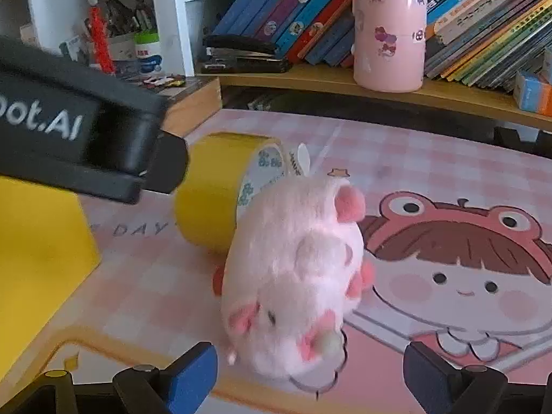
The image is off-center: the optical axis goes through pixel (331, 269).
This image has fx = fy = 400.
xyz of the yellow tape roll relative to the camera, in cm, axes x forward, y right, z up.
Answer: (22.8, -5.7, 3.4)
Please state where the pink plush pig is relative to the camera as three numbers (x, y, z) in cm, using axes x forward, y right, z up.
Answer: (18.5, -0.7, -1.1)
